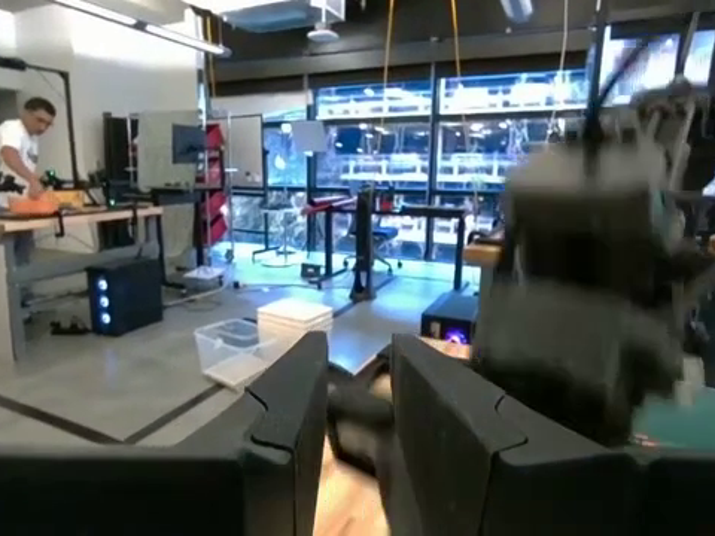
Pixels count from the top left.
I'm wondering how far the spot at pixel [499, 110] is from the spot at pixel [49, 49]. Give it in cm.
Approximately 401 centimetres.
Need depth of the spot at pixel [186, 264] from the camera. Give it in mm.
Approximately 4521 millimetres.
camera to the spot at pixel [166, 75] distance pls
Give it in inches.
Approximately 184 inches.
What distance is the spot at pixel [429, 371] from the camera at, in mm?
Approximately 83 millimetres.
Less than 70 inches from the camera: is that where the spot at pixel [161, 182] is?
Nope.
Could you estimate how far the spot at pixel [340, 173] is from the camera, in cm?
Approximately 504 centimetres.
